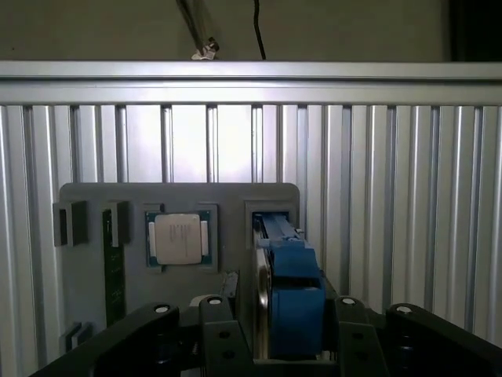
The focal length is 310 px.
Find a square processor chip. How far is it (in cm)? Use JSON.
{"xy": [178, 238], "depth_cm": 25.4}
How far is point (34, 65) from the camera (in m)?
0.260
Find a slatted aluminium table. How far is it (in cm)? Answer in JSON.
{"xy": [392, 197], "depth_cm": 27.9}
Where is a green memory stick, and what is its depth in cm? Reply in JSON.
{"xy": [112, 268], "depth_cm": 25.2}
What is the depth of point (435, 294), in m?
0.287
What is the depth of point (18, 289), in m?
0.276
